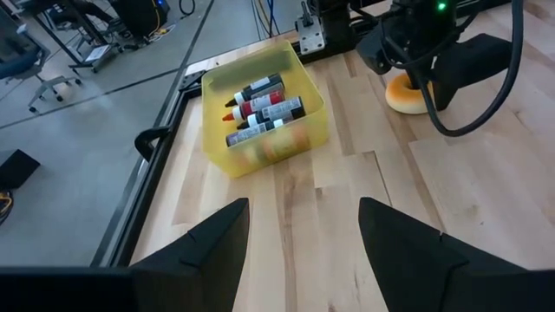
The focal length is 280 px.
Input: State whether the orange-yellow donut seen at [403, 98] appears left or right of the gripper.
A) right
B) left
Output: A
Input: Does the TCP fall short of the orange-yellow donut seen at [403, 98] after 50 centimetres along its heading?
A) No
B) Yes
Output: A
